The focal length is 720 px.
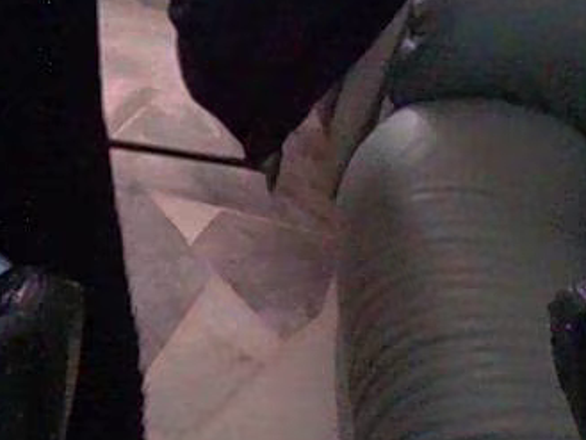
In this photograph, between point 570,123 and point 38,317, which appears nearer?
point 38,317

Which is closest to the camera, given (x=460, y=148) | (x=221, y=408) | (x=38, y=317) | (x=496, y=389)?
(x=38, y=317)

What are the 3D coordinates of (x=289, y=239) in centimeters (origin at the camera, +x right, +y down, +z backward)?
(-0.6, 3.1, -110.5)

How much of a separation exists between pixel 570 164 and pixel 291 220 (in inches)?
21.33

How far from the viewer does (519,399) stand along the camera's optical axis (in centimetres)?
46.8

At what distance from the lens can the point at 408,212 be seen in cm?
61.4

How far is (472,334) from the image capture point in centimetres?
50.6

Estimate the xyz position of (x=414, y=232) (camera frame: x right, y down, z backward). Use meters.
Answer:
(0.100, 0.011, -0.597)

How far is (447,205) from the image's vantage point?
1.966ft

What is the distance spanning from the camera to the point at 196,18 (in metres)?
0.661

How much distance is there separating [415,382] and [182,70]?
0.398m

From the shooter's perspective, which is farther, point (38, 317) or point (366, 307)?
point (366, 307)

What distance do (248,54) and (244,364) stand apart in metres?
0.435

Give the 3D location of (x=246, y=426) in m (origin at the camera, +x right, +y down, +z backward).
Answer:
(-0.057, 0.252, -0.859)

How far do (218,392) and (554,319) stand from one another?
81.7 centimetres

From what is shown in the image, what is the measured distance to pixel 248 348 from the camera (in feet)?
3.083

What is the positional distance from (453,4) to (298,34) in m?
0.143

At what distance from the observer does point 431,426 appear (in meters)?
0.474

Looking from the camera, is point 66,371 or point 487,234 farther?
point 487,234

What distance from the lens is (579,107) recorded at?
2.284ft

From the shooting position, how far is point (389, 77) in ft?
2.306

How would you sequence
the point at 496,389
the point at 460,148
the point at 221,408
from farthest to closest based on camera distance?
the point at 221,408
the point at 460,148
the point at 496,389

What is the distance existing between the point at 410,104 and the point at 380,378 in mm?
288
